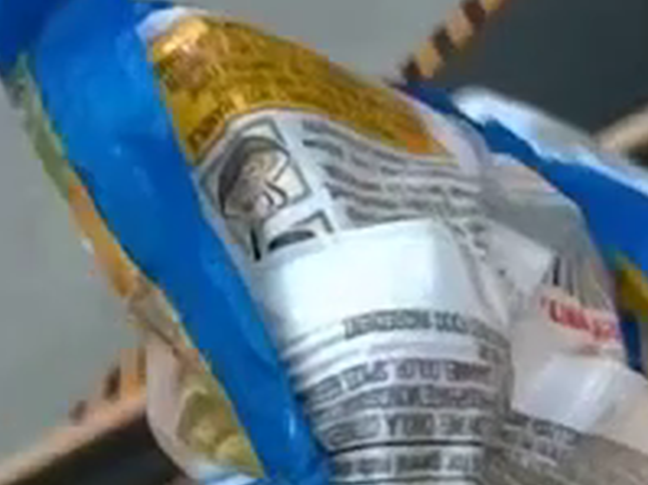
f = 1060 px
Kindly provide the distance between the blue packet at column 372, row 307 and the point at column 281, row 307. (in inches) Just the number. 0.3
Under 9 inches from the camera, the blue packet at column 372, row 307? Yes or no? yes
Judging from the image, how far is the point at column 297, row 183 from the point at column 125, row 151, in inches? Just the number. 0.6
